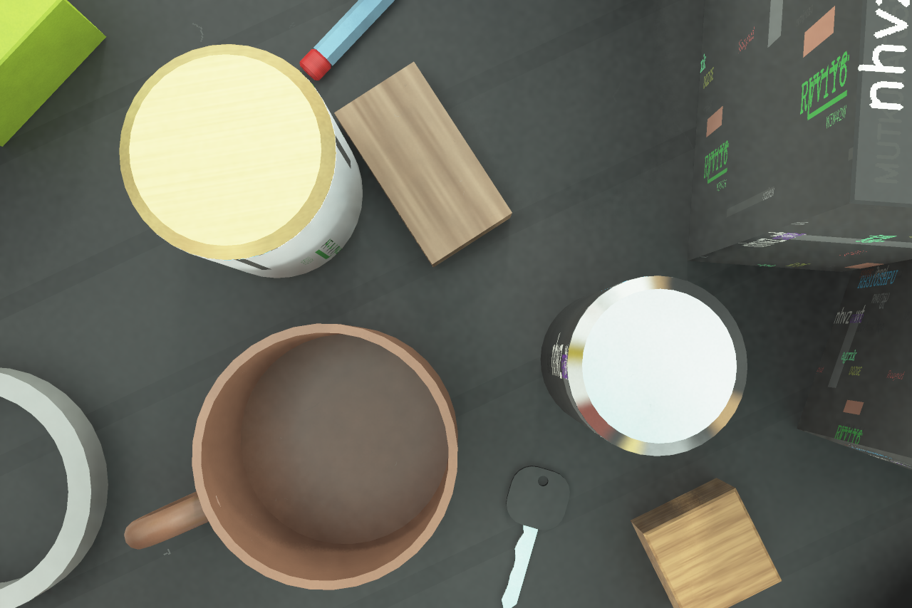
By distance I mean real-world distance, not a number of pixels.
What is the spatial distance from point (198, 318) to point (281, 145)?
0.141m

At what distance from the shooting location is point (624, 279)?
522 mm

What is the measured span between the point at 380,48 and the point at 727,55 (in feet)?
0.454

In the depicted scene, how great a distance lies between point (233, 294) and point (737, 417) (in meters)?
0.203

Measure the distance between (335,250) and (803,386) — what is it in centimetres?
19.0

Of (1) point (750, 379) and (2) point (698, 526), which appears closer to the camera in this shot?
(2) point (698, 526)

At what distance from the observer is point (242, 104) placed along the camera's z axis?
40.1cm

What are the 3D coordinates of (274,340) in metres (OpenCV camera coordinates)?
(-0.060, 0.012, 0.438)

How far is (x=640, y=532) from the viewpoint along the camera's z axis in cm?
49.1

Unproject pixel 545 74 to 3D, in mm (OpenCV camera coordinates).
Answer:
(35, -91, 524)

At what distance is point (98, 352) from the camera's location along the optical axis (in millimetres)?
521

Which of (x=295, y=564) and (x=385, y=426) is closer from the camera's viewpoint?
(x=295, y=564)

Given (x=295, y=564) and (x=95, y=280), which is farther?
(x=95, y=280)

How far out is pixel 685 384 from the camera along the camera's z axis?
15.22 inches

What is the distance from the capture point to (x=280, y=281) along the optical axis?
0.522 m

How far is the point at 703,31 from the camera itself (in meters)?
0.522

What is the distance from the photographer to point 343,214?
18.26 inches
